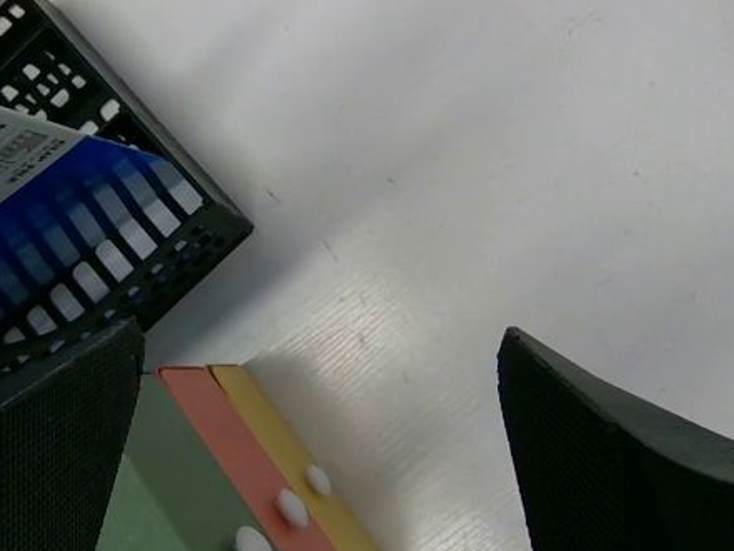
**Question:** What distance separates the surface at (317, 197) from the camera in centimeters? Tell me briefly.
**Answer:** It's about 46.4 centimeters away.

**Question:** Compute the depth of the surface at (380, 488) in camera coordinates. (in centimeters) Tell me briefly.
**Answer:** About 43.6 centimeters from the camera.

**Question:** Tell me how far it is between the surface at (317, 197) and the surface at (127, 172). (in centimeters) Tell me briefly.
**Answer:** They're about 15.0 centimeters apart.

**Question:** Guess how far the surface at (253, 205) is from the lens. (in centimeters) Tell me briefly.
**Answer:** It's roughly 46.8 centimeters from the lens.

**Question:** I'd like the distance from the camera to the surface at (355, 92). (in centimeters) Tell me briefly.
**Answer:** 46.9 centimeters, roughly.

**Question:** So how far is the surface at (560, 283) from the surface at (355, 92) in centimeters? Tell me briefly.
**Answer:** Roughly 19.7 centimeters in a straight line.

